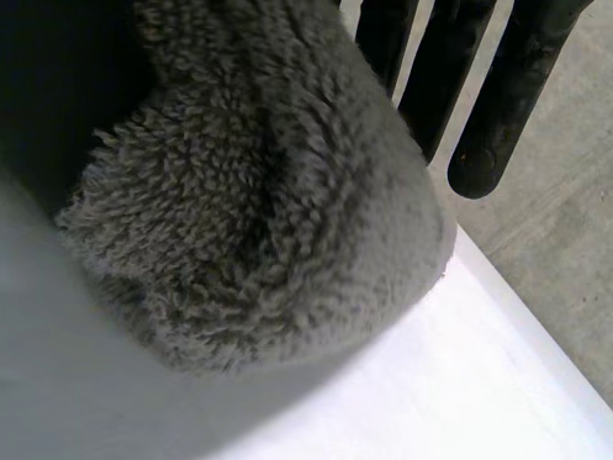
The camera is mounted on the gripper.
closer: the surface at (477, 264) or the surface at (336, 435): The surface at (336, 435)
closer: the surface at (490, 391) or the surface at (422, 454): The surface at (422, 454)
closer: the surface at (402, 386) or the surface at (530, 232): The surface at (402, 386)
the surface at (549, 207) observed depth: 22.7 inches
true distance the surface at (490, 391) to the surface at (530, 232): 14.7 inches
